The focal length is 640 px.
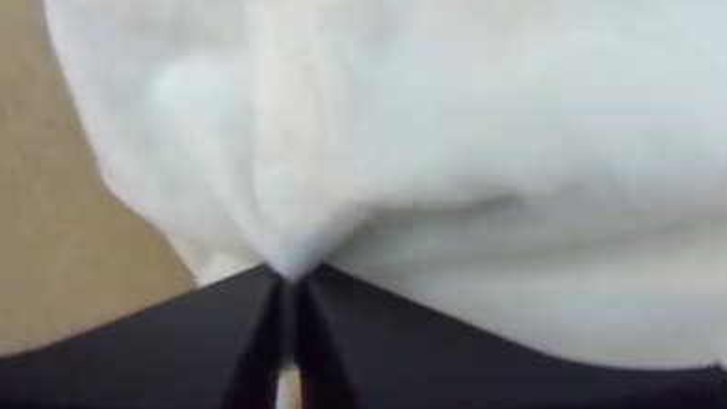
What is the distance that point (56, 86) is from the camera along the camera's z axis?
137 mm

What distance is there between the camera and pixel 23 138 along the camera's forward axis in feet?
0.469

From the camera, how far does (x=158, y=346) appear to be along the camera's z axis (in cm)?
6.2

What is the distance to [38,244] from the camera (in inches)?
5.96

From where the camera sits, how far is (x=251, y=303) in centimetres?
8.1

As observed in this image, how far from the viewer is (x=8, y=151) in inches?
5.70

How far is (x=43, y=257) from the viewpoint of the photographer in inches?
6.00

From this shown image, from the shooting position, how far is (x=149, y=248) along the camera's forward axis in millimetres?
146
